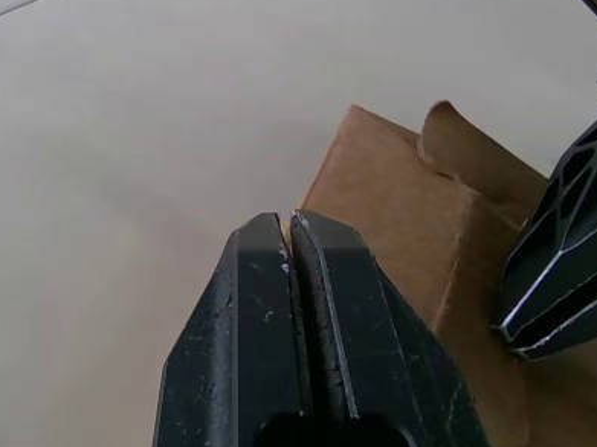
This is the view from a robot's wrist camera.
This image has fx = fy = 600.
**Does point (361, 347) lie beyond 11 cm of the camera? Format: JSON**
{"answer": false}

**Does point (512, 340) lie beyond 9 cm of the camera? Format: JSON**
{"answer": true}

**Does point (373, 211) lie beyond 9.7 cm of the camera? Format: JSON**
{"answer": true}

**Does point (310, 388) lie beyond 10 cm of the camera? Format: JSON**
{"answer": false}

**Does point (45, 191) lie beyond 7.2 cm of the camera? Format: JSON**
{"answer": true}

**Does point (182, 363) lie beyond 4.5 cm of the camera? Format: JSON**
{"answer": true}

